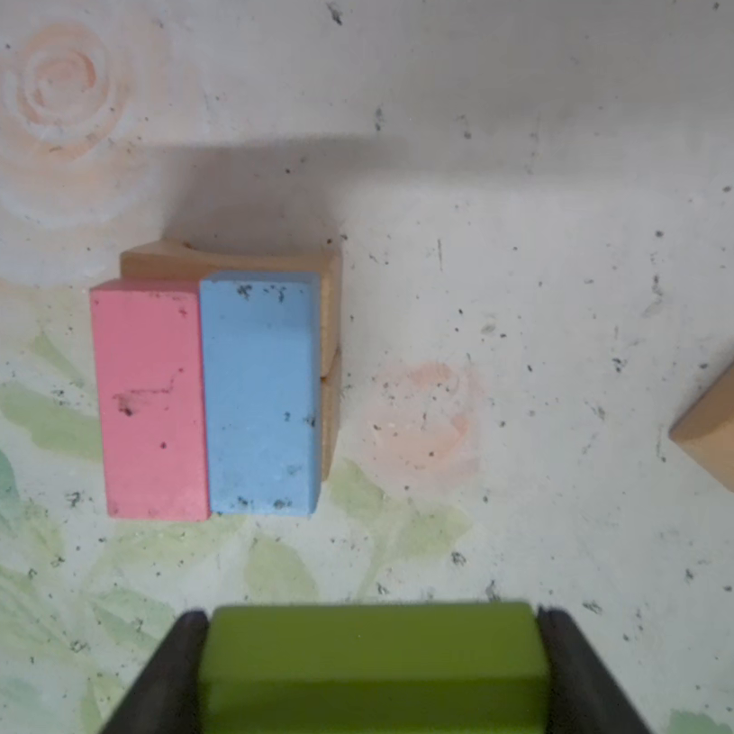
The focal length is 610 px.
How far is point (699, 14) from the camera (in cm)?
17.4
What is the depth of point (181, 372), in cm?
15.7
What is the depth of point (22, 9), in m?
0.183
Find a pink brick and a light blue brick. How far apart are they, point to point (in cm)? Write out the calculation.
Pink brick: pixel (142, 311), depth ≈ 15.4 cm
Light blue brick: pixel (257, 307), depth ≈ 15.3 cm
Difference across the image ≈ 2.9 cm
Depth difference = 15.4 − 15.3 = 0.1 cm
Total distance = √(difference across the image² + depth difference²) = √(2.9² + 0.1²) = 2.9 cm
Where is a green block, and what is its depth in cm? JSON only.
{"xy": [358, 705], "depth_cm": 8.4}
